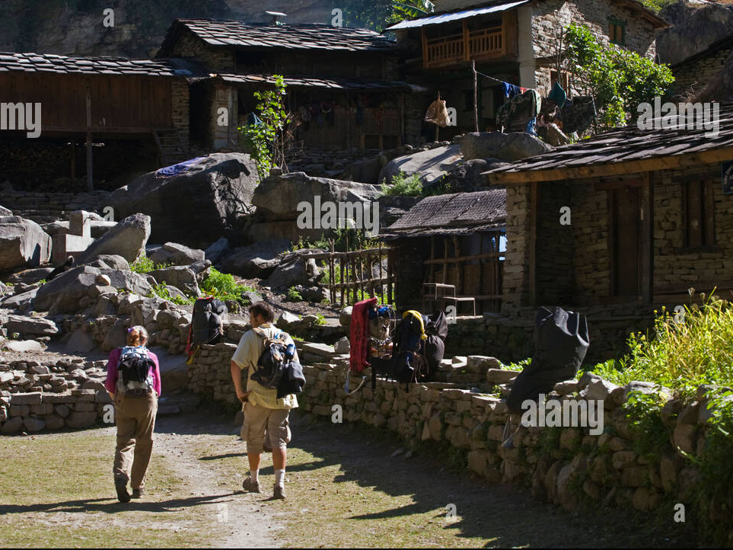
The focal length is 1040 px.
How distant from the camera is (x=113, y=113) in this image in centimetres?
3340

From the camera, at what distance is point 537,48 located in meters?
34.5

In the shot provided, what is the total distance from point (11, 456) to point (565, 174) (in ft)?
29.1

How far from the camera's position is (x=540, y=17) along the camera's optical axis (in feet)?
114

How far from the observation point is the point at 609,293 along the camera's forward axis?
1687 cm

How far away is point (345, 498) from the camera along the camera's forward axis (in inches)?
370

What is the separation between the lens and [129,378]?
9086 mm

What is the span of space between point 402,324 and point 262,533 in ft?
14.7

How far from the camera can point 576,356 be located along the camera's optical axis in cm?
932

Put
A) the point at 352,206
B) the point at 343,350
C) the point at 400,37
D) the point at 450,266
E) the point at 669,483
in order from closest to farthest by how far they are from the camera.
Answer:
the point at 669,483
the point at 343,350
the point at 450,266
the point at 352,206
the point at 400,37

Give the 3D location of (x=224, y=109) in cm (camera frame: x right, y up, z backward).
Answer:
(-468, 544, -3412)

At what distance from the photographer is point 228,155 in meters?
29.8

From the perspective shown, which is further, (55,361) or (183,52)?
(183,52)

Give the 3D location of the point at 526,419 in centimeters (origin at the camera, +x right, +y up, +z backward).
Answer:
(140, -127, -925)

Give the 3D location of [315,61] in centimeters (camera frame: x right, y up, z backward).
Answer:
(-181, 760, -3699)

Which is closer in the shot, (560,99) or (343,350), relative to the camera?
(343,350)

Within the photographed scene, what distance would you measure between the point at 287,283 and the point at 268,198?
14.1ft

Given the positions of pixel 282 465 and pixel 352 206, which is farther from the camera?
pixel 352 206

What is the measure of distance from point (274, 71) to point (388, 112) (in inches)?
168

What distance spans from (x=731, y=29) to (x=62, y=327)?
29.0 meters

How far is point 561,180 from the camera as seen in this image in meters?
17.2

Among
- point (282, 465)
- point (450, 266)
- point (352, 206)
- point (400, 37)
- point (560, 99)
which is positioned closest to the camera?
point (282, 465)
